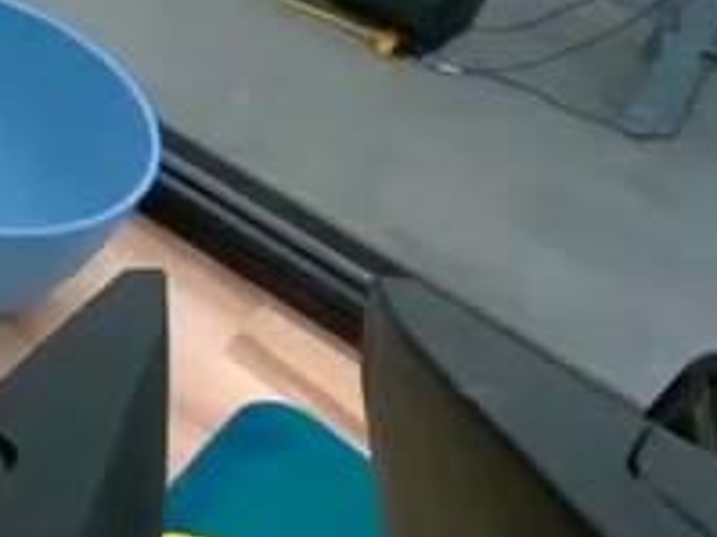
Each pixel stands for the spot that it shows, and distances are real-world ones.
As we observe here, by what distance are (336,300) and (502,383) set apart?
1.358 feet

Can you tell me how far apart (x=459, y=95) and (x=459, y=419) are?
2.871 meters

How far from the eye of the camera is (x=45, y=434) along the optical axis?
0.072m

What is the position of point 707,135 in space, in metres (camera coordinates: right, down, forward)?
(0.944, -0.379, 3.411)

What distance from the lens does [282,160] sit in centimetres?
233.8

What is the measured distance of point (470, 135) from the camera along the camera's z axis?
9.131ft

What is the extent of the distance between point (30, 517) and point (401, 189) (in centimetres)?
240.5

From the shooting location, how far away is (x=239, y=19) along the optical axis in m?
2.720

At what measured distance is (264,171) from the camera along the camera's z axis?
2.273 m

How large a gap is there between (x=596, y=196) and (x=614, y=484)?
2793mm

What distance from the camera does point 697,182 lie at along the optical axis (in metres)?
3.116

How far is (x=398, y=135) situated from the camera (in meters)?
2.633

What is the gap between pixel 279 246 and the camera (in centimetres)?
50.3

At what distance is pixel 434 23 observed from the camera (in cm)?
295.0

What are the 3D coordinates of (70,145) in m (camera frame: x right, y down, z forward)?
(-0.110, -0.046, 0.436)

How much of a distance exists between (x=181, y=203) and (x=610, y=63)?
120.56 inches

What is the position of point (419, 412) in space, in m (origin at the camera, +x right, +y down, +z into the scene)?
(0.004, 0.010, 0.091)

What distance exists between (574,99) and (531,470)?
125.98 inches
